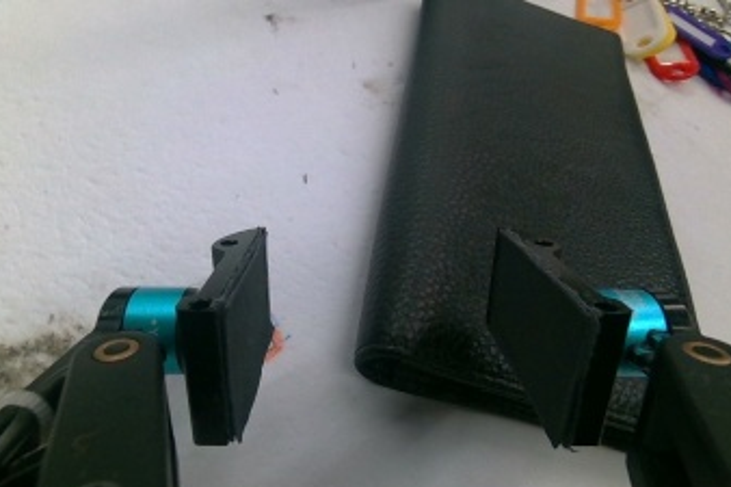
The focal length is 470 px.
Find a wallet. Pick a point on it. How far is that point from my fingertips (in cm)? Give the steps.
Where the fingertips would meet: pixel (379, 290), depth ≈ 11.4 cm
Wallet: pixel (522, 156), depth ≈ 15.3 cm
Forward = object depth − fingertip depth = 15.3 − 11.4 = 3.9 cm
Right of the fingertips ≈ 5.0 cm
Down from the fingertips ≈ -4.1 cm
Distance = √(forward² + right² + down²) = √(3.9² + 5.0² + (-4.1)²) = 7.6 cm
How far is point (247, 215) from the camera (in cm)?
14.0
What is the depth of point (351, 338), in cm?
12.7
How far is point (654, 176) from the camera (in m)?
0.17
